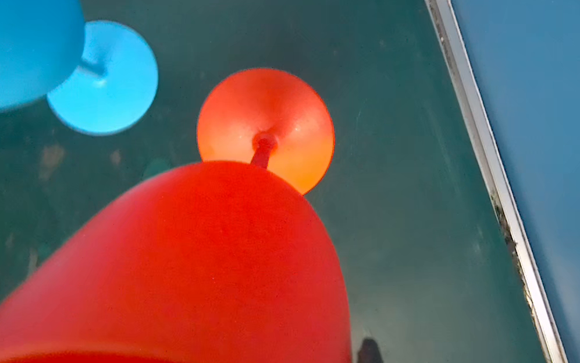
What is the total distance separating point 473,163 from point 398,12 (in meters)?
0.128

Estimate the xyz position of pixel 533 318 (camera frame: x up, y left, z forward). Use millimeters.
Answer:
(-103, -198, 304)

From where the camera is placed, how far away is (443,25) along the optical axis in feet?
0.977

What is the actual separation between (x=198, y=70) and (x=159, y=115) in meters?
0.041

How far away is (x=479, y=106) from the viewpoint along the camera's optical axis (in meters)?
0.307

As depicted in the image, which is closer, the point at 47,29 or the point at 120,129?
the point at 47,29

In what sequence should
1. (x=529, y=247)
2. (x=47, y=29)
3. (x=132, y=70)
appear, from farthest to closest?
(x=529, y=247) → (x=132, y=70) → (x=47, y=29)

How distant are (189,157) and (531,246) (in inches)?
11.26

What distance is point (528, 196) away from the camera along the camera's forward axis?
0.313 m

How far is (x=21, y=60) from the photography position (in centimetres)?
15.9

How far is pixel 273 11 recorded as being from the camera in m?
0.294

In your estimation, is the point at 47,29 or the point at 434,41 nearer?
the point at 47,29

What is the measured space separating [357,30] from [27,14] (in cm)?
21.2

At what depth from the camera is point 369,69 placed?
0.967ft

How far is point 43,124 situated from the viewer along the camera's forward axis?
0.299 metres

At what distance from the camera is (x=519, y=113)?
12.28 inches

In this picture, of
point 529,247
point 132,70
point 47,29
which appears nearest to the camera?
point 47,29

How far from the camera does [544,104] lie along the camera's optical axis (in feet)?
0.915

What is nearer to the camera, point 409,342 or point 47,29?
point 47,29

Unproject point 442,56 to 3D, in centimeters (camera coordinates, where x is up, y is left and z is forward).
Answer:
(9.4, -12.4, 29.5)

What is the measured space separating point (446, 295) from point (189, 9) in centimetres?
28.2

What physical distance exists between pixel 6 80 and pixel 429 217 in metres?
0.263

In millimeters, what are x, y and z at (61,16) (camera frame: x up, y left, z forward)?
(64, 92, 169)
